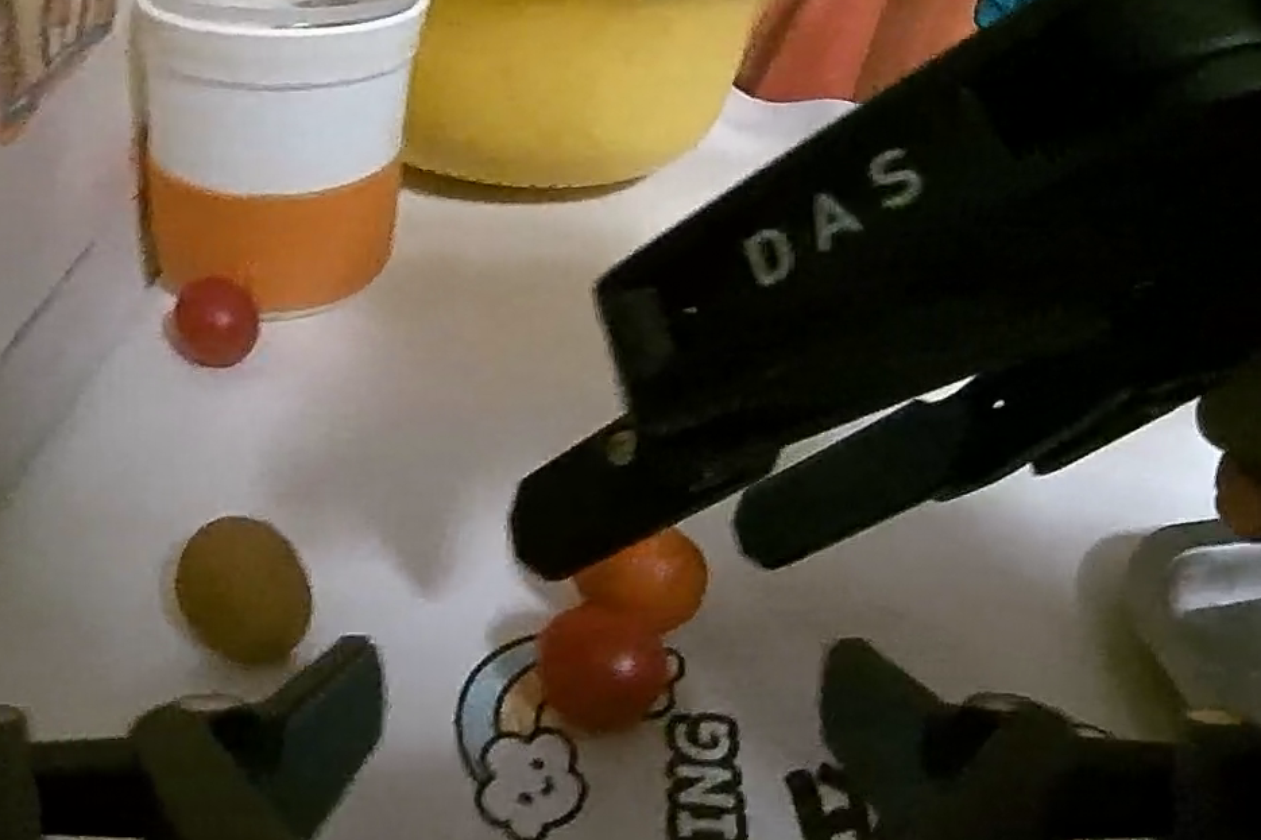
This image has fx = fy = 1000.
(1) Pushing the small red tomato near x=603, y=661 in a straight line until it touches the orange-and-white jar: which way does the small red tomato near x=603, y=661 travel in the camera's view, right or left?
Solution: Left.
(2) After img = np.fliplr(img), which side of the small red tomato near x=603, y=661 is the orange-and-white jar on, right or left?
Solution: Right.
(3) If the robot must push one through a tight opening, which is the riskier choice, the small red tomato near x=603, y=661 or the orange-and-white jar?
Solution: The orange-and-white jar.
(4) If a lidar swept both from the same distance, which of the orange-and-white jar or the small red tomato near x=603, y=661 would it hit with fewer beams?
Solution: The small red tomato.
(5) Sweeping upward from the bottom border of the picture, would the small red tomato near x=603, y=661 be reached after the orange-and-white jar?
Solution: No.
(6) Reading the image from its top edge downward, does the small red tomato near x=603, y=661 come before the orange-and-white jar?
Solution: No.
